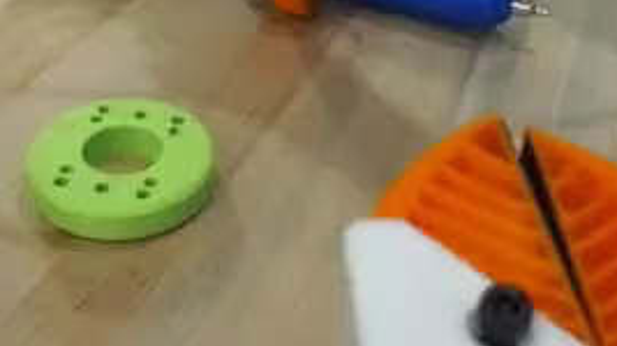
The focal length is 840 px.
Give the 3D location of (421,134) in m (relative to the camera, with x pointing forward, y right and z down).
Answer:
(0.464, 0.063, -0.021)

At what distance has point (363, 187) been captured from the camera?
1.400ft

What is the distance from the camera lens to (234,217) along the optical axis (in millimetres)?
404

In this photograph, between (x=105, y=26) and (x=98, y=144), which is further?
(x=105, y=26)

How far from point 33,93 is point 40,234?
113 mm

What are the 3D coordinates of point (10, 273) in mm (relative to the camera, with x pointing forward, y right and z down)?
(368, -128, 43)

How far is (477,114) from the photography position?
48.4 cm

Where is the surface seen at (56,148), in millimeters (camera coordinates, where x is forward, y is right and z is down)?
(406, -121, -12)

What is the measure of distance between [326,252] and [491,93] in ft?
0.57

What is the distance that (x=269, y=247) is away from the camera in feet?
1.28

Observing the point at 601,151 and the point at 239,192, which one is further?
the point at 601,151

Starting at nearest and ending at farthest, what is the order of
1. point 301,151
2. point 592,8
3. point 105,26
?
point 301,151
point 105,26
point 592,8

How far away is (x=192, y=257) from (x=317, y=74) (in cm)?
16.5

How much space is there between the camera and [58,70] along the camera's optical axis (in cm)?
48.7

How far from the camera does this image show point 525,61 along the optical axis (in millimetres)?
534

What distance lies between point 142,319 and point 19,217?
0.09 metres

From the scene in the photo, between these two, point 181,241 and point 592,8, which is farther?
point 592,8

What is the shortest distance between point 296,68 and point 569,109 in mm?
165

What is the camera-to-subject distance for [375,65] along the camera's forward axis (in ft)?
1.69

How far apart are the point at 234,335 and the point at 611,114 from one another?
274 mm

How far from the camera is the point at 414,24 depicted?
1.834ft

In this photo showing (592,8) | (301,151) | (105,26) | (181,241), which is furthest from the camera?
(592,8)

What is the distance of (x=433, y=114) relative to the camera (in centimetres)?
48.1
